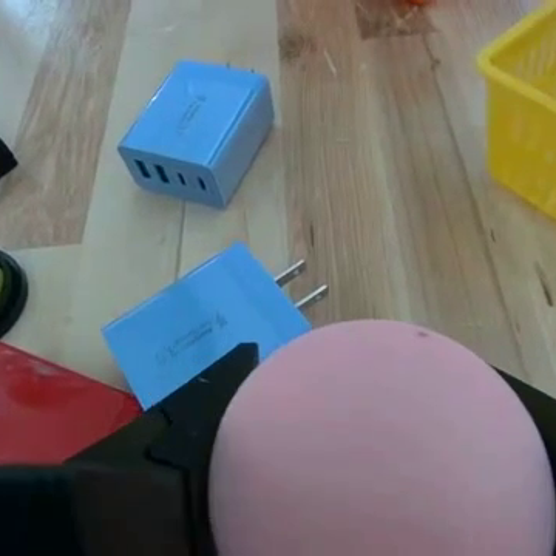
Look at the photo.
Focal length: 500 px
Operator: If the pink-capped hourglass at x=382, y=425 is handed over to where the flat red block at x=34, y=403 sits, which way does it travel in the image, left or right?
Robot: Left.
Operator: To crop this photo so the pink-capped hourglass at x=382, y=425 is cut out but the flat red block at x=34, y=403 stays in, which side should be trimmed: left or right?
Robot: Right.
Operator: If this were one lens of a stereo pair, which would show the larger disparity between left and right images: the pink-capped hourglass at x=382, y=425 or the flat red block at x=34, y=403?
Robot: The pink-capped hourglass.
